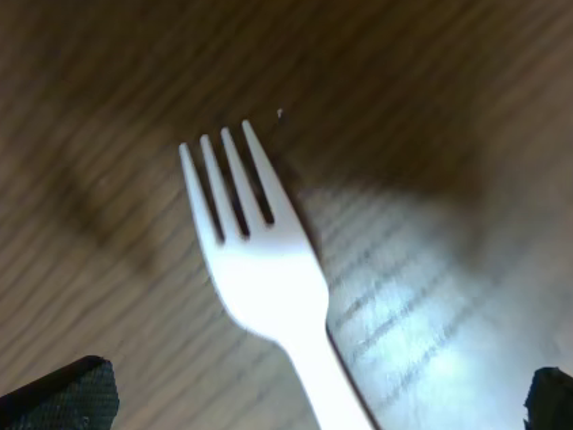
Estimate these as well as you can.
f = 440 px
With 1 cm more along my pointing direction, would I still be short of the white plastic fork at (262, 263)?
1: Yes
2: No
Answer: 1
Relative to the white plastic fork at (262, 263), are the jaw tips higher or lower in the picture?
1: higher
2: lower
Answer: 2
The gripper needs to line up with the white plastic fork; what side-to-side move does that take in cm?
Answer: left 1.3 cm
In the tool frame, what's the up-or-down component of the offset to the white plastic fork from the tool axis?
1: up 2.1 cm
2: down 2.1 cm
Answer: 1
